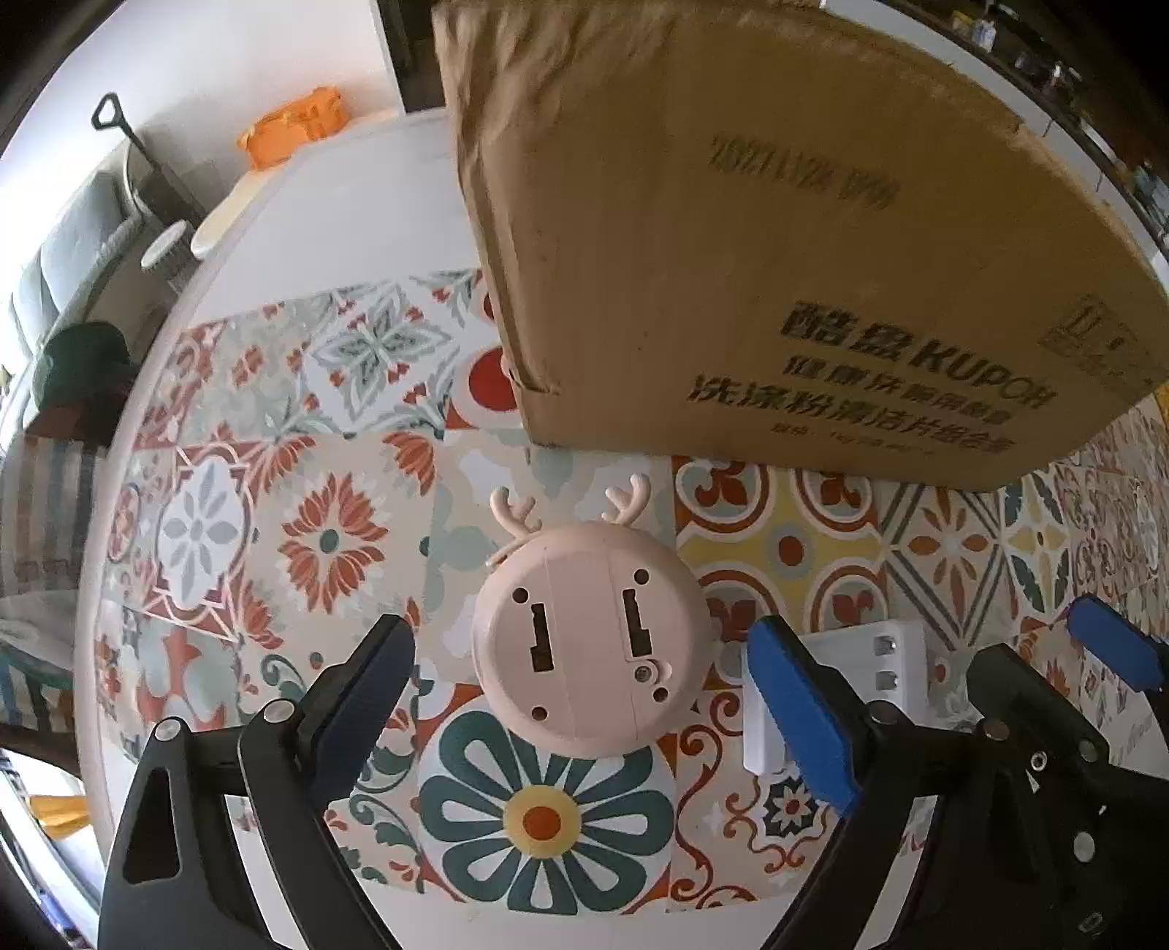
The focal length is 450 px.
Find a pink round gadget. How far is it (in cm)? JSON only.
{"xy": [594, 641], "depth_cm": 11.6}
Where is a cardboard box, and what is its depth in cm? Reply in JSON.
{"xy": [757, 232], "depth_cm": 6.4}
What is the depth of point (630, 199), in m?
0.062
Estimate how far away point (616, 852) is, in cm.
12.2
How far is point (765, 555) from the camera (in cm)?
15.8
